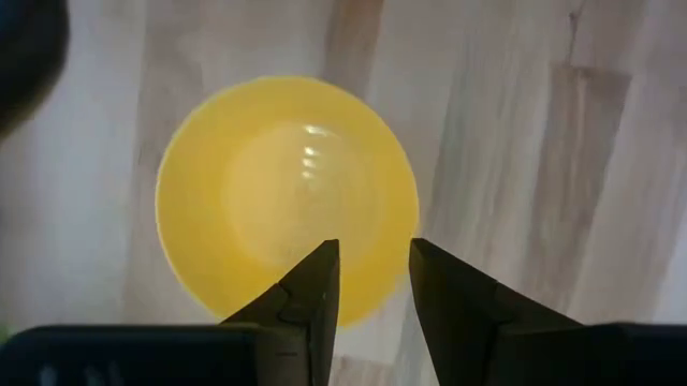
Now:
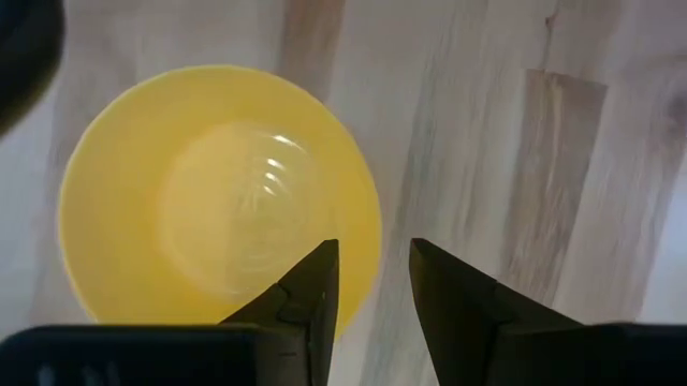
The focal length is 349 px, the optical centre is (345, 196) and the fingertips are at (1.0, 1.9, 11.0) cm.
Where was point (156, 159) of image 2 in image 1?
[225, 157]
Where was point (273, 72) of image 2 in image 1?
[319, 76]
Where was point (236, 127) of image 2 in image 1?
[290, 126]
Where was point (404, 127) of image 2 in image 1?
[437, 120]
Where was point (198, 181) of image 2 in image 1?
[259, 175]
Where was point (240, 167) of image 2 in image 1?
[294, 160]
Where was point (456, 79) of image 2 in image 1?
[485, 74]
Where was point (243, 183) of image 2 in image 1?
[297, 175]
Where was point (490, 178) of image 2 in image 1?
[516, 167]
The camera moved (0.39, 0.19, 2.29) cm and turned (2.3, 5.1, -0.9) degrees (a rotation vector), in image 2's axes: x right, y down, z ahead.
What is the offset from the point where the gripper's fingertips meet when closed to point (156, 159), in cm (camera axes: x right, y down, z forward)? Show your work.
Same point in image 1: (225, 157)
Lens distortion: small
With the camera's turn undone = (225, 157) rotated by (-2.3, -5.1, 0.9) degrees = (190, 168)
Parallax in x = 190 - 156 = 34 px
Pixels from centre = 190 - 345 = -155 px
Depth = (focal length * move right - pixels from centre * move ahead) / parallax = (349 * 0.39 - (-155) * 2.29) / 34 = (136.11 - (-354.95)) / 34 = 491.06 / 34 = 14.4 cm
Right of the camera = (x - centre x) * depth / focal length = (156 - 345) * 14.4 / 349 = -7.8 cm
Down from the camera = (y - centre y) * depth / focal length = (159 - 196) * 14.4 / 349 = -1.5 cm
Offset = (right, down, depth) - fingertips = (-7.8, -1.5, 14.4) - (1.0, 1.9, 11.0) = (-8.8, -3.4, 3.4) cm
Between the fingers? no
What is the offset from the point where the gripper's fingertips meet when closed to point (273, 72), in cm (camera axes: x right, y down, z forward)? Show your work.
Same point in image 1: (319, 76)
Lens distortion: small
With the camera's turn undone = (319, 76) rotated by (-2.3, -5.1, 0.9) degrees = (290, 90)
Parallax in y = 90 - 72 = 18 px
Pixels from centre = 90 - 196 = -106 px
Depth = (focal length * move down - pixels from centre * move ahead) / parallax = (349 * 0.19 - (-106) * 2.29) / 18 = (66.31 - (-242.74)) / 18 = 309.05 / 18 = 17.2 cm
Right of the camera = (x - centre x) * depth / focal length = (273 - 345) * 17.2 / 349 = -3.5 cm
Down from the camera = (y - centre y) * depth / focal length = (72 - 196) * 17.2 / 349 = -6.1 cm
Offset = (right, down, depth) - fingertips = (-3.5, -6.1, 17.2) - (1.0, 1.9, 11.0) = (-4.5, -8.0, 6.2) cm
Between the fingers? no
